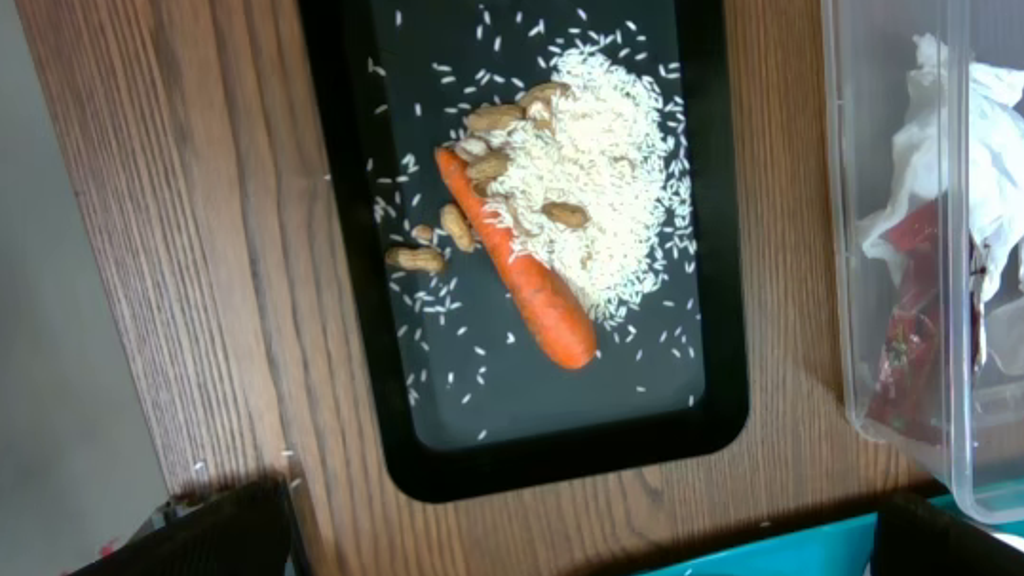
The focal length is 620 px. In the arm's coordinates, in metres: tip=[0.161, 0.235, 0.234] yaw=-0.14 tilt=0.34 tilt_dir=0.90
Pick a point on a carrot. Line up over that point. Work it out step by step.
Carrot: at (553, 314)
Spot straight below the gripper: (501, 289)
Error right in the image ≈ 0.025 m
Error up in the image ≈ -0.009 m
Image right, in the arm's axes = (cos(yaw), sin(yaw)) = (cos(-0.14), sin(-0.14)) = (0.990, -0.140)
Image up, in the arm's axes = (-sin(yaw), cos(yaw)) = (0.140, 0.990)
Move = error right × image right + error up × image up = 0.025 × (0.990, -0.140) + (-0.009) × (0.140, 0.990) = (0.023, -0.012) m
Target = tip + move = (0.161, 0.235) + (0.023, -0.012) = (0.184, 0.223) m
Length of the move = √(0.023² + (-0.012)²) = 0.026 m
Lined up before moving (within 0.02 m)? 0.026 ≥ 0.02, so no
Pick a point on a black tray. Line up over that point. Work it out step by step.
Black tray: at (540, 426)
Spot straight below the gripper: (501, 289)
Error right in the image ≈ 0.021 m
Error up in the image ≈ -0.078 m
Image right, in the arm's axes = (cos(yaw), sin(yaw)) = (cos(-0.14), sin(-0.14)) = (0.990, -0.140)
Image up, in the arm's axes = (-sin(yaw), cos(yaw)) = (0.140, 0.990)
Move = error right × image right + error up × image up = 0.021 × (0.990, -0.140) + (-0.078) × (0.140, 0.990) = (0.010, -0.080) m
Target = tip + move = (0.161, 0.235) + (0.010, -0.080) = (0.171, 0.155) m
Length of the move = √(0.010² + (-0.080)²) = 0.081 m
Lined up before moving (within 0.02 m)? 0.081 ≥ 0.02, so no
